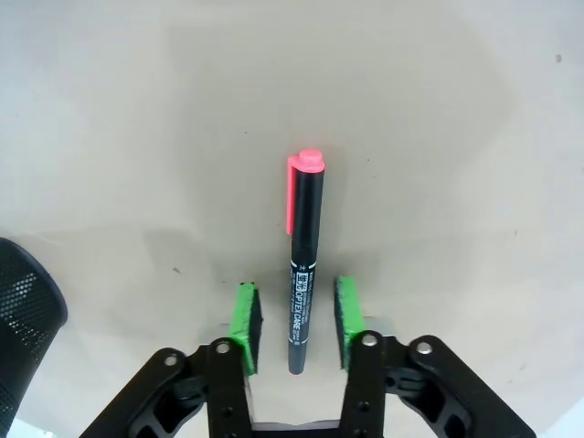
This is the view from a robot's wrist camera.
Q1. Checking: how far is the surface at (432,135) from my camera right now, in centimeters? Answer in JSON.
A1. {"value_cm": 11}

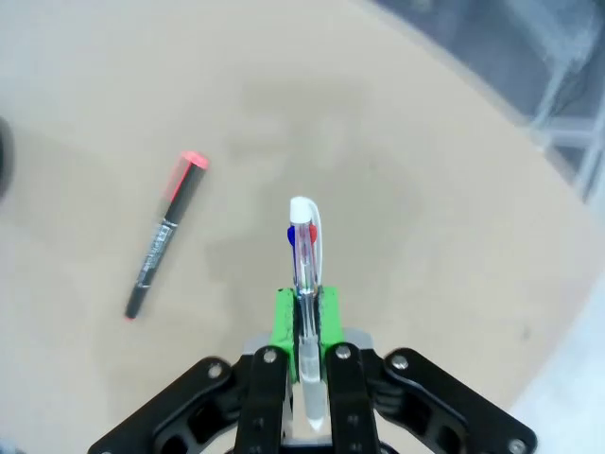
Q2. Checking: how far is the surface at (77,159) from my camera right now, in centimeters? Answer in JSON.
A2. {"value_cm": 20}

